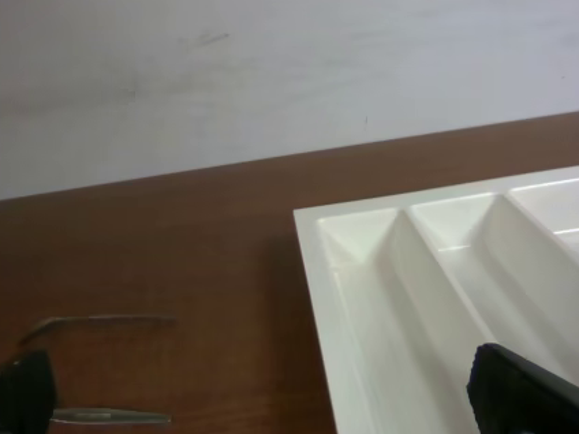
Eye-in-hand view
(1) So is the pale wall at (236, 63) further from the camera than 1 meter, would you say?
Solution: No
(2) So how far is the spot at (88, 75) from the spot at (93, 187)? Roughly is fine.
Solution: 0.15 meters
(3) Depth check: which is nearer the camera, the spot at (145, 220) or the spot at (281, 247)?
Solution: The spot at (281, 247)
(4) What is the depth value of the spot at (88, 75)? Roughly is fine.
Solution: 0.54 meters
(5) Depth estimate for the spot at (93, 187), please. Roughly is fine.
Solution: 0.60 meters
(6) Need depth of the spot at (448, 142) from the camera. Roughly is fine.
Solution: 0.59 meters
(7) Give me the range from the camera to the spot at (202, 145). Roughly is fine.
Solution: 0.60 meters
(8) please estimate depth for the spot at (36, 56)
Roughly is fine.
Solution: 0.52 meters
